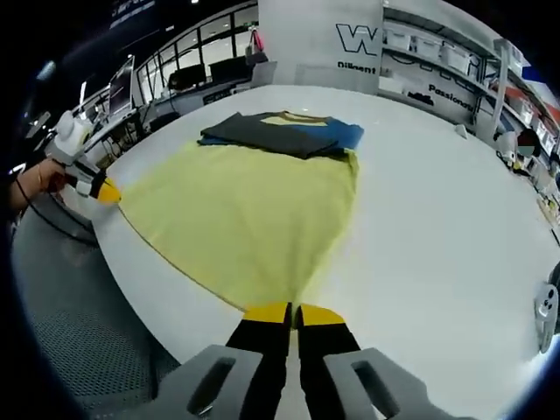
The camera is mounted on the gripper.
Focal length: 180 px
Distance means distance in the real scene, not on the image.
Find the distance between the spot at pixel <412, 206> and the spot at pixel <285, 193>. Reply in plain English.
The estimated distance from the spot at pixel <285, 193> to the spot at pixel <412, 206> is 16.1 cm.
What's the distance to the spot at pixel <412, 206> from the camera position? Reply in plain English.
The photo places the spot at pixel <412, 206> at a depth of 19.6 cm.
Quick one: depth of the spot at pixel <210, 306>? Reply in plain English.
The estimated depth of the spot at pixel <210, 306> from the camera is 12.9 cm.
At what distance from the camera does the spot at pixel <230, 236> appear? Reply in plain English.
The range from the camera to the spot at pixel <230, 236> is 17.6 cm.
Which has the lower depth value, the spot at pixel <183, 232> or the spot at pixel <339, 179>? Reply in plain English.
Comparing how far the spot at pixel <183, 232> and the spot at pixel <339, 179> are from the camera, the nearer is the spot at pixel <183, 232>.
